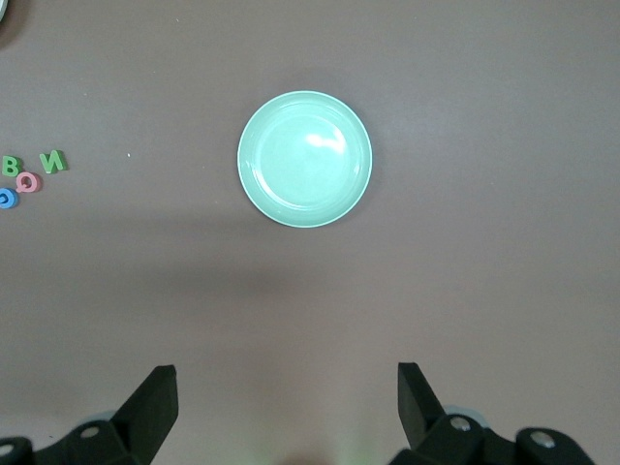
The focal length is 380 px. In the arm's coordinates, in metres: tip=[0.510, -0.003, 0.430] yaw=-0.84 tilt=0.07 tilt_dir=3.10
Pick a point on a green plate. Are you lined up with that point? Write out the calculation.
Green plate: at (306, 160)
Spot straight below the gripper: (316, 228)
Gap right in the image ≈ -0.015 m
Gap up in the image ≈ 0.100 m
Image right, in the arm's axes = (cos(yaw), sin(yaw)) = (cos(-0.84), sin(-0.84)) = (0.667, -0.745)
Image up, in the arm's axes = (-sin(yaw), cos(yaw)) = (0.745, 0.667)
Move = gap right × image right + gap up × image up = -0.015 × (0.667, -0.745) + 0.100 × (0.745, 0.667) = (0.064, 0.078) m
Goal = tip + move = (0.510, -0.003) + (0.064, 0.078) = (0.574, 0.075) m
Distance to move = √(0.064² + 0.078²) = 0.101 m
Lined up (within 0.02 m)? 0.101 ≥ 0.02, so no
